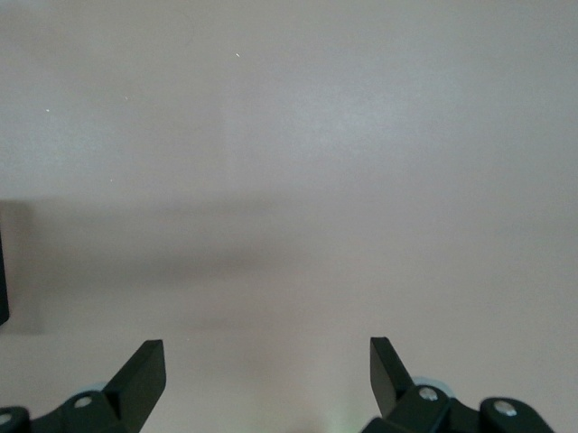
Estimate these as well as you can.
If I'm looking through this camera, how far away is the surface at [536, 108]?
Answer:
57.4 cm, roughly.
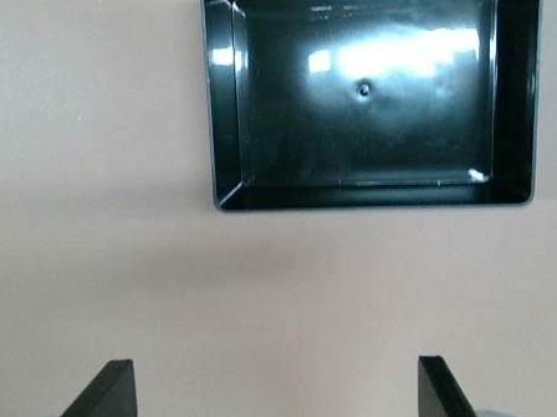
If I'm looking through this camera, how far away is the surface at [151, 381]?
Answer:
65.7 cm, roughly.
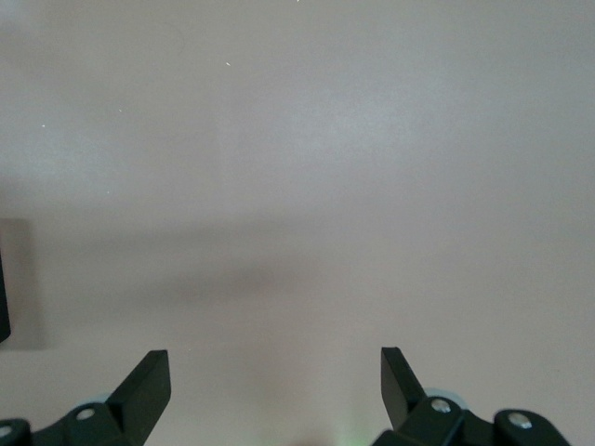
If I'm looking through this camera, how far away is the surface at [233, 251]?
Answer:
63.7 cm, roughly.
